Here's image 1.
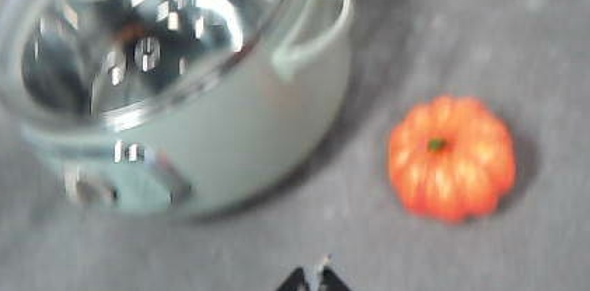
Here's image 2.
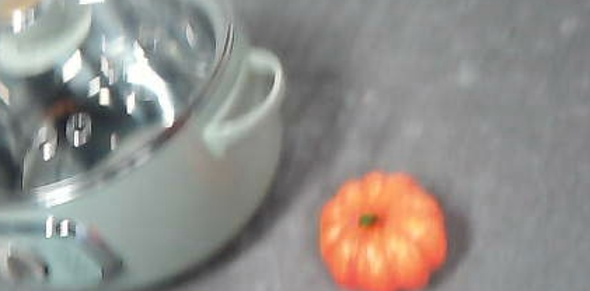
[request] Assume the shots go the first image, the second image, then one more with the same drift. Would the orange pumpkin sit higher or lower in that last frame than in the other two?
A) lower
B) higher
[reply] A)
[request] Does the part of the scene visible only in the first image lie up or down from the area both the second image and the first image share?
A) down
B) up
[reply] A)
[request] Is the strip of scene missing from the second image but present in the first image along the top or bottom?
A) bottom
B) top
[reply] A)
